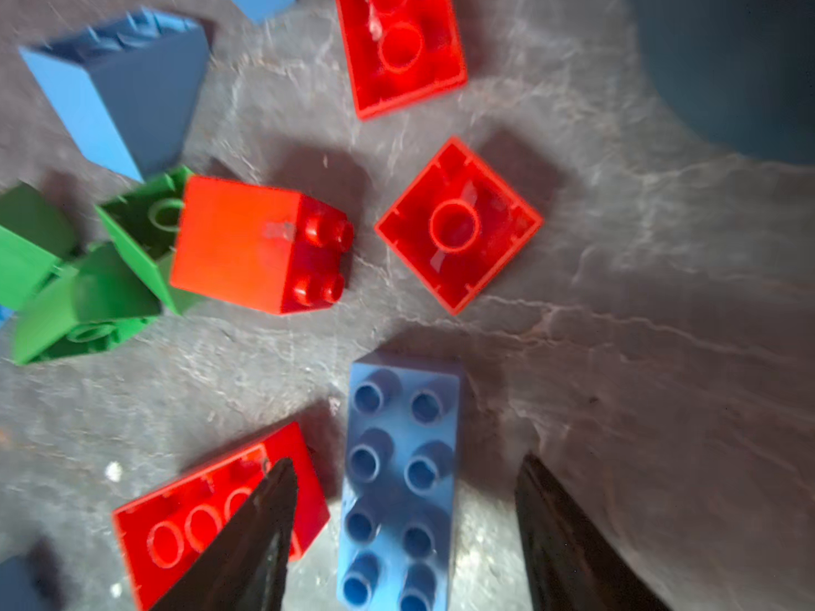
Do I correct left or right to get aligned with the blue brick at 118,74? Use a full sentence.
In this image, the blue brick at 118,74 sits on the gripper's left.
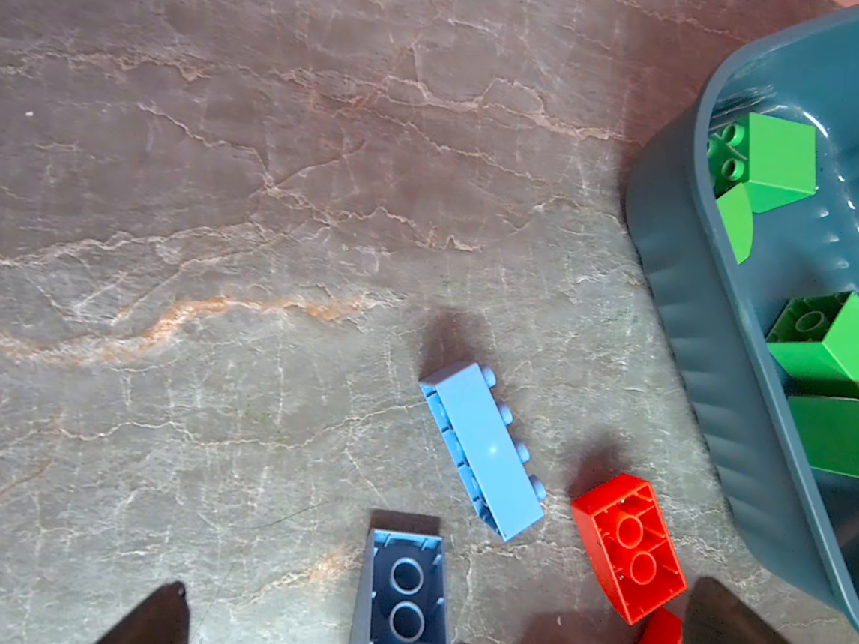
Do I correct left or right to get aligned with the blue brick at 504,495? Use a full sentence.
In this image, the blue brick at 504,495 sits on the gripper's right.
